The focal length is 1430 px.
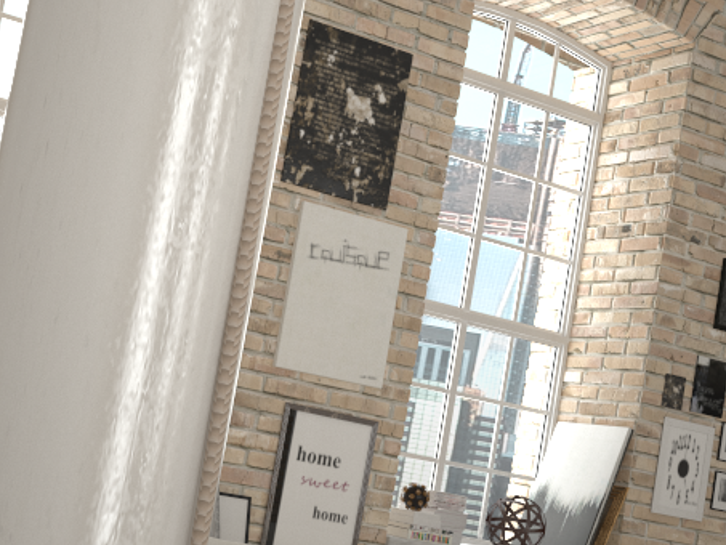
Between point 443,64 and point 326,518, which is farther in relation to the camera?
point 443,64

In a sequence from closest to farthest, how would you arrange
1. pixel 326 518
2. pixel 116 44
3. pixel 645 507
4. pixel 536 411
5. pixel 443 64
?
pixel 116 44, pixel 326 518, pixel 443 64, pixel 645 507, pixel 536 411

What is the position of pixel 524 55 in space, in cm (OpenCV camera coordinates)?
(91, -123, 825)

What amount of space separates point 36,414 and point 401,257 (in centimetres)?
583

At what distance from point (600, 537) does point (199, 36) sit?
22.1 feet

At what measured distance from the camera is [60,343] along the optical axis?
1.10m

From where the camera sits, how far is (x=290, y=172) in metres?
6.63

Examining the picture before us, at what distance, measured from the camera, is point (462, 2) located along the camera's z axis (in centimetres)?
718

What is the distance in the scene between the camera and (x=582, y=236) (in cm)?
837

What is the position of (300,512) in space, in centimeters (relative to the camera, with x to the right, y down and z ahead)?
(-29, 111, 659)

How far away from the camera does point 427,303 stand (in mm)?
7792

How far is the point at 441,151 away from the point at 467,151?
96cm

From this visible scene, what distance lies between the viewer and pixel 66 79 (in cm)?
114

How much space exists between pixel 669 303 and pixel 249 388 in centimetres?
255

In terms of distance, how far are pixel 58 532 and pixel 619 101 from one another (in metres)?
7.59

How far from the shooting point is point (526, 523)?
286 inches

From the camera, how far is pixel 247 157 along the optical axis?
1.18 metres

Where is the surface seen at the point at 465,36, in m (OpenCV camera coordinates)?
(0.50, -1.17, 7.18)

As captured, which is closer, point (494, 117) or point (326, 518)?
point (326, 518)

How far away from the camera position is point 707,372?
7923mm

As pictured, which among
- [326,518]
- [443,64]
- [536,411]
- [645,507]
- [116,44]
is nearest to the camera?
[116,44]

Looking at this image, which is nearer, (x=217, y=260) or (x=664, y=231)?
(x=217, y=260)

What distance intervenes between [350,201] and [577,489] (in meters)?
2.14
